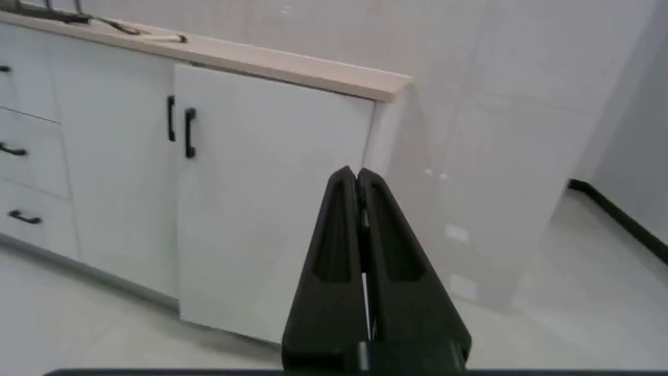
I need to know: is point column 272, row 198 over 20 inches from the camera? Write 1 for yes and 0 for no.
1
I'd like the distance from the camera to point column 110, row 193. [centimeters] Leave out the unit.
95.4
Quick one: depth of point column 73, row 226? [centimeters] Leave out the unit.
107.3
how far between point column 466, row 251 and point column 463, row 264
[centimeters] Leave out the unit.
5.8
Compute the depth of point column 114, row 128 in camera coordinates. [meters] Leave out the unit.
0.867
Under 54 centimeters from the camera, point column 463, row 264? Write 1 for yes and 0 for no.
0
